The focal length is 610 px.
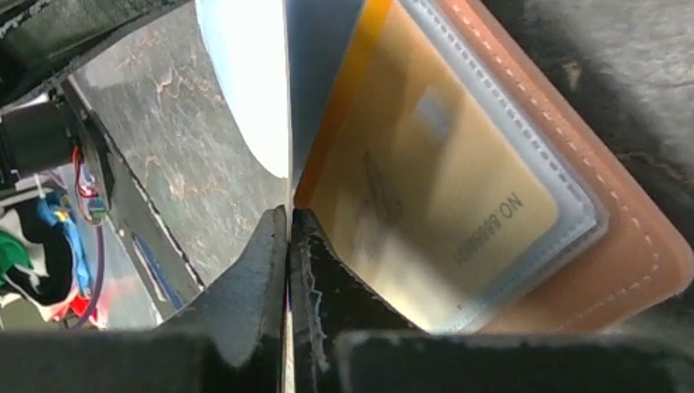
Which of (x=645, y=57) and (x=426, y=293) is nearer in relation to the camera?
(x=645, y=57)

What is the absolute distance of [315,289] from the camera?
94mm

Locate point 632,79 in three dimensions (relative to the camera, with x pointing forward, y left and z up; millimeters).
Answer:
(91, -41, 17)

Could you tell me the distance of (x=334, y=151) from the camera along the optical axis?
0.15 meters

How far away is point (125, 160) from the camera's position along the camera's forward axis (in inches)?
17.47

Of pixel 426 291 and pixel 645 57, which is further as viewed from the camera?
pixel 426 291

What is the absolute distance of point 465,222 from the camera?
12.0 cm

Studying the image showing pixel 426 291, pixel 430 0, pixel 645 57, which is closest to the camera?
pixel 645 57

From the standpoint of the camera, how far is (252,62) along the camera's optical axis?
175 millimetres

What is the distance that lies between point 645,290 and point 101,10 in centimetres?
16.5

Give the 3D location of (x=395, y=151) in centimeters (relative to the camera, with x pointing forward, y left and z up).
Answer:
(13.2, -1.0, 1.0)

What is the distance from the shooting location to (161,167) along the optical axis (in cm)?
35.1

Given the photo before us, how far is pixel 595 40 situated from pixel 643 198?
24 millimetres

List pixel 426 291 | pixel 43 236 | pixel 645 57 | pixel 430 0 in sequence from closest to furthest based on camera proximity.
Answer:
pixel 645 57 < pixel 430 0 < pixel 426 291 < pixel 43 236

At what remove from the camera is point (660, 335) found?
10.3cm

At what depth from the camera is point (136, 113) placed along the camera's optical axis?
36.6 cm

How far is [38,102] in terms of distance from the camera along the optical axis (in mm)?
539

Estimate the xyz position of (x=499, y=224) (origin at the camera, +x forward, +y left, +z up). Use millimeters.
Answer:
(113, -27, -5)

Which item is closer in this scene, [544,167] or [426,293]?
[544,167]

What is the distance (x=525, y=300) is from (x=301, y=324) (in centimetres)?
5.0

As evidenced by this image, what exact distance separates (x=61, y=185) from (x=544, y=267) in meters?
0.89
